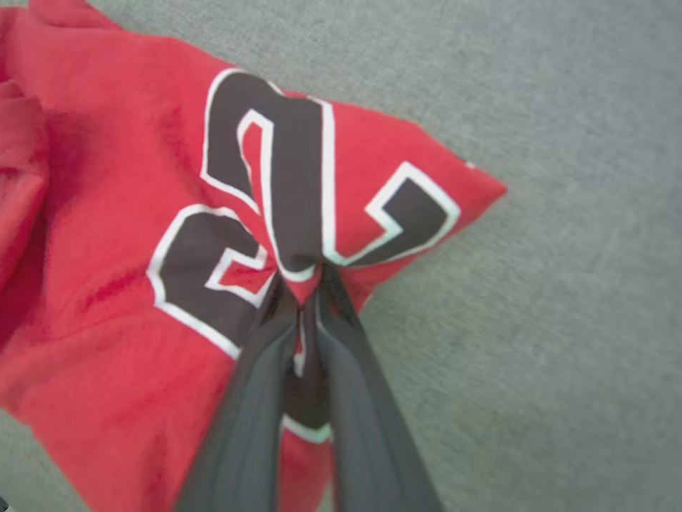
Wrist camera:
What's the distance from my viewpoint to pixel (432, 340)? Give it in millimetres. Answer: Close to 143 millimetres.
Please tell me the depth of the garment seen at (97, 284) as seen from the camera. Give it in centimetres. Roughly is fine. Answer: Looks like 11 centimetres.
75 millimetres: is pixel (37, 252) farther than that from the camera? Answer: yes
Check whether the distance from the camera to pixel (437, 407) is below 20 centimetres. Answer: yes
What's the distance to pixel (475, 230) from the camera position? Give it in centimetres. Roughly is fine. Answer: 15 centimetres, roughly.
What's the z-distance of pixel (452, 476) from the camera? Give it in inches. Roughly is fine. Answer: 5 inches from the camera.
